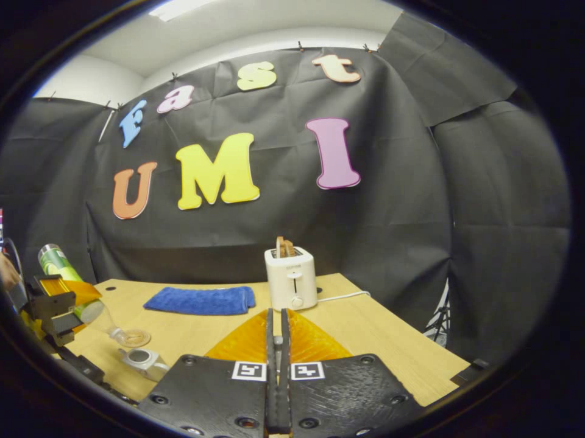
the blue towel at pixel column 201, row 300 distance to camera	55 cm
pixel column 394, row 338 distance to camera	28 cm
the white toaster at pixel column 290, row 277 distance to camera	47 cm
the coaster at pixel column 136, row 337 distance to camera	28 cm
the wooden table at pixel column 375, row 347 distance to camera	27 cm
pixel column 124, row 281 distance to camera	73 cm
